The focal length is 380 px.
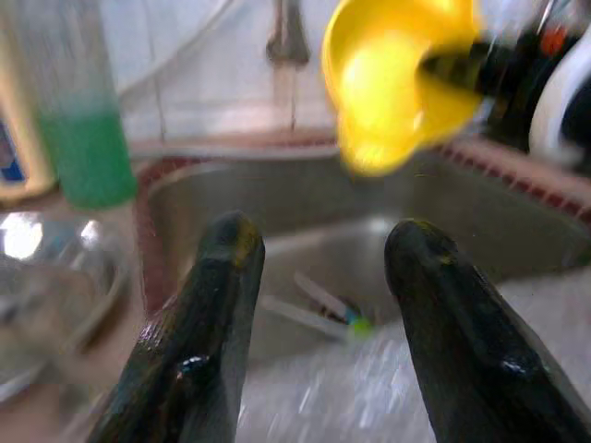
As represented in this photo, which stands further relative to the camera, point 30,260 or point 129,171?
point 129,171

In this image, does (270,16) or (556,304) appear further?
(270,16)

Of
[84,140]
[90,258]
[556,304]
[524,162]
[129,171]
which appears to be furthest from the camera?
[524,162]

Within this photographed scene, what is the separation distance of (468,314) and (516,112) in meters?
0.179

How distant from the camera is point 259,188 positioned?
0.489 m

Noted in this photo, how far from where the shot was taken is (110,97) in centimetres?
30.0

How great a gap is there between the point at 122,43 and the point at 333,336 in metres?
0.415

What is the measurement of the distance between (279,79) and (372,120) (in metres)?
0.324

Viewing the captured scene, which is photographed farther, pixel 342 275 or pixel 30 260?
pixel 342 275

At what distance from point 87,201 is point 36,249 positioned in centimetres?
8.3

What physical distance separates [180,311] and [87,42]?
285 mm

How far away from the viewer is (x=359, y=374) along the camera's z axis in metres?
0.165

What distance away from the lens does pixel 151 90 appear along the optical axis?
1.526 ft

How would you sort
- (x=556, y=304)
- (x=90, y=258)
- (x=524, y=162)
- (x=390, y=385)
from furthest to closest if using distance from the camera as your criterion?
(x=524, y=162) > (x=90, y=258) > (x=556, y=304) > (x=390, y=385)

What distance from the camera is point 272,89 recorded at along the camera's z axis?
0.530m

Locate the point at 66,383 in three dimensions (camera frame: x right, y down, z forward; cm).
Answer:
(-10.8, 7.7, 17.5)

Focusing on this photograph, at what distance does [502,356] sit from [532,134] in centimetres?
17.3

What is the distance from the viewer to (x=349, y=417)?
14.9 centimetres

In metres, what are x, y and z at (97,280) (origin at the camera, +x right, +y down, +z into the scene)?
(-0.121, 0.036, 0.227)

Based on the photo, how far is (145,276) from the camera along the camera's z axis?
9.91 inches

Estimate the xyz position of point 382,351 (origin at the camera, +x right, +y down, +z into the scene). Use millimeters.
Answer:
(42, 62, 175)

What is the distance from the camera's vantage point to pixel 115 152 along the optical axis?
1.047 ft

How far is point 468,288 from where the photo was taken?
6.9 cm
